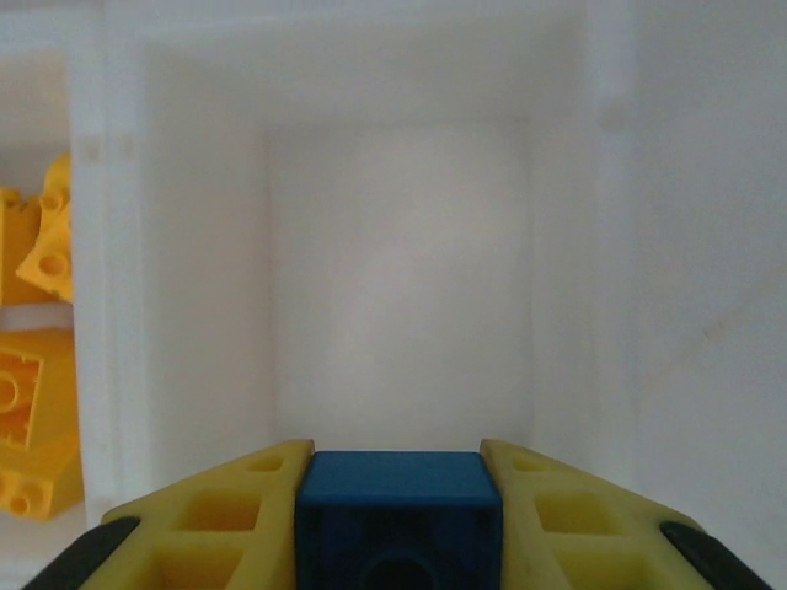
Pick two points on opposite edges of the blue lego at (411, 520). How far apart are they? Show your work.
True size ≈ 2.8 cm
Endpoints: (295, 520), (501, 520)
Size in pixels = 501 − 295 = 206 px
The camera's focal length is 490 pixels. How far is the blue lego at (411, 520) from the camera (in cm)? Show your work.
Depth = focal length × true size / size in pixels = 490 × 2.8 / 206 = 6.7 cm
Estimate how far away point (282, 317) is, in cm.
18.5
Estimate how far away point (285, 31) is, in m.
0.109
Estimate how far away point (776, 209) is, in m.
0.162
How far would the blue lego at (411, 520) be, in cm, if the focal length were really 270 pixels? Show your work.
Depth = focal length × true size / size in pixels = 270 × 2.8 / 206 = 3.7 cm
